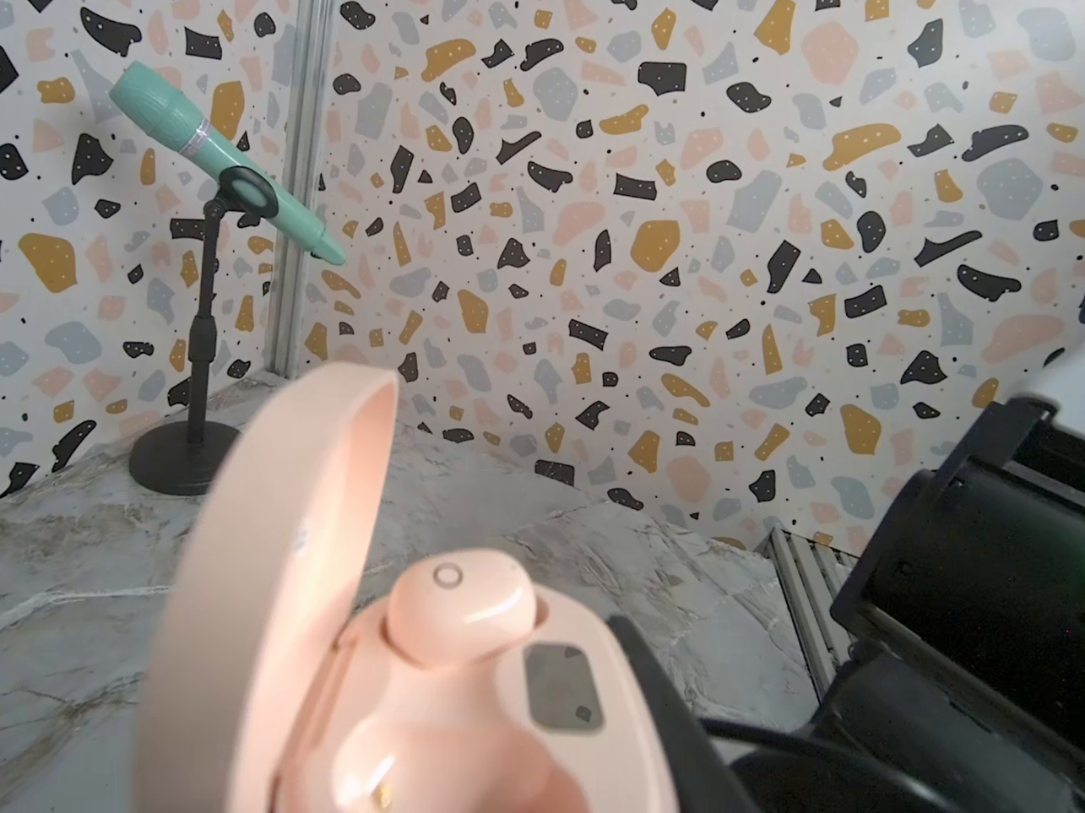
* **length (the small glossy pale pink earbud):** 2.1 cm
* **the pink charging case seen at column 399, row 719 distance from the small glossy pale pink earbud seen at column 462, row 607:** 1.4 cm
